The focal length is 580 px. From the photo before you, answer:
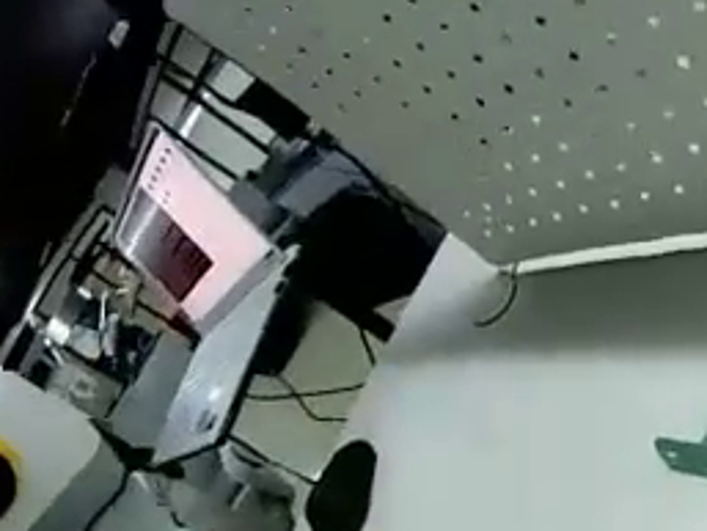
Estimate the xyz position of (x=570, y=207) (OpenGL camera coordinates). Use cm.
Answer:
(14.4, 4.4, -37.8)

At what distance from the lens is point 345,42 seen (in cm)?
36.0

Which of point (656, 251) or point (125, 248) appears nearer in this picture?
point (656, 251)

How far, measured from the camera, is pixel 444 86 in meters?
0.351

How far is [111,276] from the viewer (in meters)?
4.864

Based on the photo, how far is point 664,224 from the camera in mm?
334

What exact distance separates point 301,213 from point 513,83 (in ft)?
9.717

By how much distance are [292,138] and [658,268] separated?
278.5cm

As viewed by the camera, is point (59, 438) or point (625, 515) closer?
point (59, 438)

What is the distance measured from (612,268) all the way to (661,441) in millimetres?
176

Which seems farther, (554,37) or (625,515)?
(554,37)

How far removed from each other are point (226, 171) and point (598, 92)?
5704 millimetres

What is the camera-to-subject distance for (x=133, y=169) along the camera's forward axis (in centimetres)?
76.7

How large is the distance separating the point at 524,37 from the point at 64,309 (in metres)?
5.770

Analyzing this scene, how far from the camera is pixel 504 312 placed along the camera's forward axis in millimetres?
465

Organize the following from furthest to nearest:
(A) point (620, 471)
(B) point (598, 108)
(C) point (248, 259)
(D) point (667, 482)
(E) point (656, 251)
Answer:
(C) point (248, 259) → (E) point (656, 251) → (B) point (598, 108) → (A) point (620, 471) → (D) point (667, 482)

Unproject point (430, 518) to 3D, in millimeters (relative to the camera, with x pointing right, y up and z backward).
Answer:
(52, -175, -374)

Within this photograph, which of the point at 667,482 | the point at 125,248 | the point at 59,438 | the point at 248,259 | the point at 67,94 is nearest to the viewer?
the point at 59,438

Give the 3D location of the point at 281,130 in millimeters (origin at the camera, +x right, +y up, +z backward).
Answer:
(-377, 706, -2945)

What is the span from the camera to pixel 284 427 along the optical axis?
9.167 ft

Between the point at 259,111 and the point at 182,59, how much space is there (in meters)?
3.320

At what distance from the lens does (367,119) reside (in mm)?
420

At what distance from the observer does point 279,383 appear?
3.573 meters
